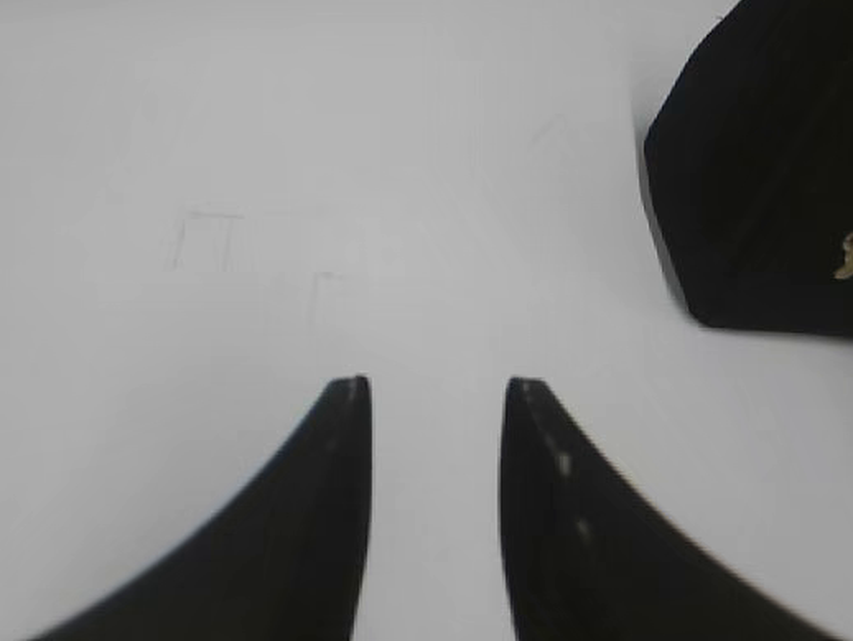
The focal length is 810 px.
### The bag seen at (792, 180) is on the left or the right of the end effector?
right

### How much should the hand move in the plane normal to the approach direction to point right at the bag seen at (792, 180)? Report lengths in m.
0.139 metres to the right / 0.023 metres down

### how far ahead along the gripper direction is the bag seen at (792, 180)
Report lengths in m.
0.202 metres

